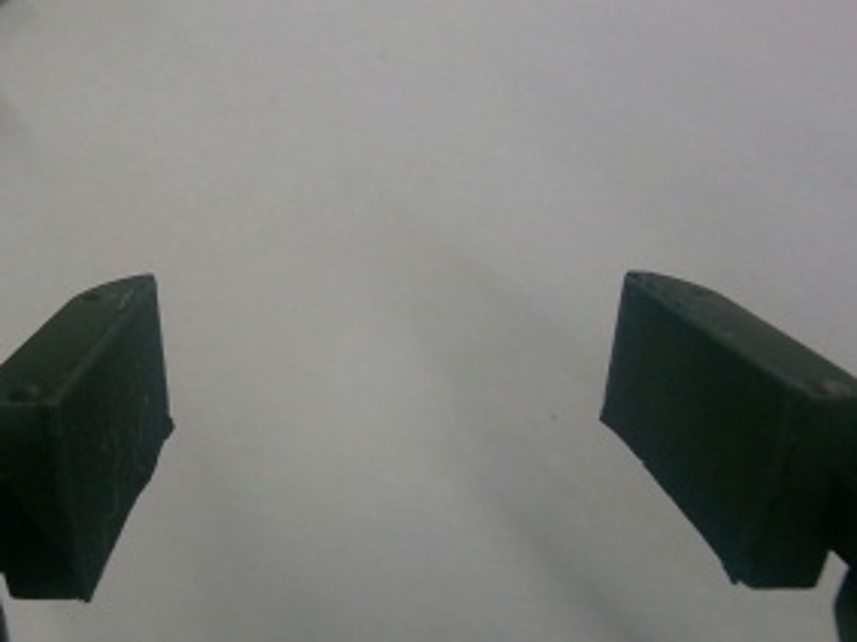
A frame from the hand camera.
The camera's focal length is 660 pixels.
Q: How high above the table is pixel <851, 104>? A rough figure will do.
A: 0 mm
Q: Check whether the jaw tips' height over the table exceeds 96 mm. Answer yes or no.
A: no
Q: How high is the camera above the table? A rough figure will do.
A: 165 mm
